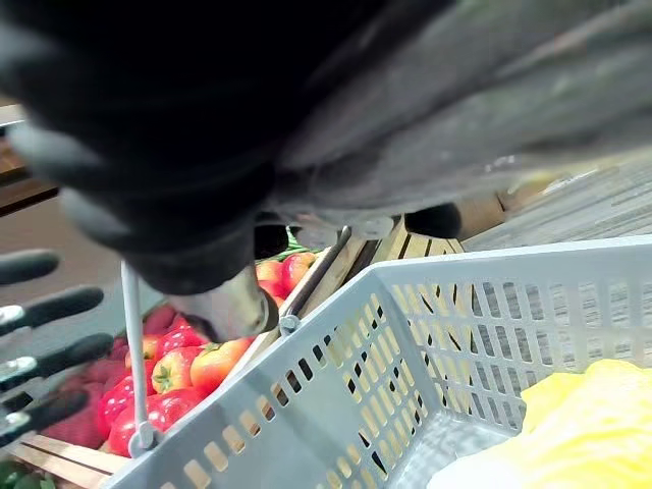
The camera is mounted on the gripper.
viewer distance to the surface at 163,374 (millimetres):
451
viewer distance to the grey basket at 336,377 (millimetres):
281
viewer distance to the surface at 311,452 (millimetres):
261
viewer distance to the surface at 380,416 (millimetres):
320
viewer distance to the surface at 237,225 (millimetres):
71
viewer distance to the surface at 438,341 (millimetres):
314
